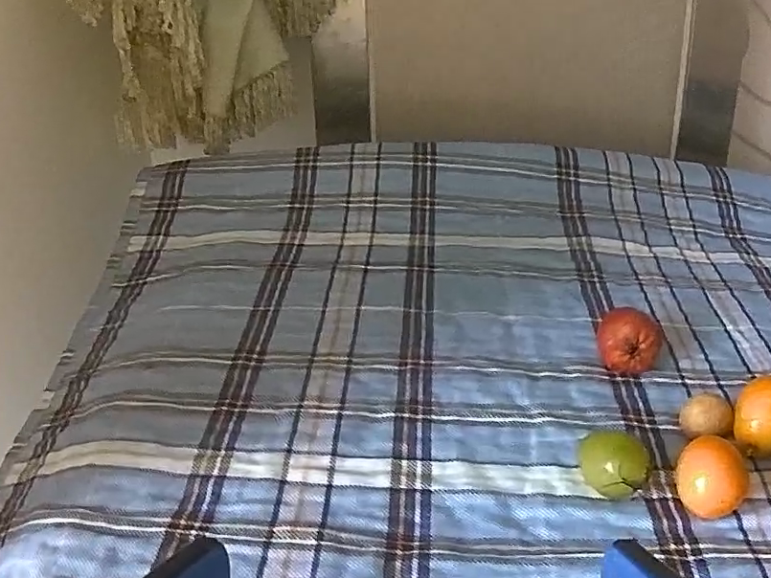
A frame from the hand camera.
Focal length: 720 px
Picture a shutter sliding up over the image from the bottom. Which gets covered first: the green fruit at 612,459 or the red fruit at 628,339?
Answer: The green fruit.
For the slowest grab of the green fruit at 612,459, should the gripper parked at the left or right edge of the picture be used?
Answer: Left.
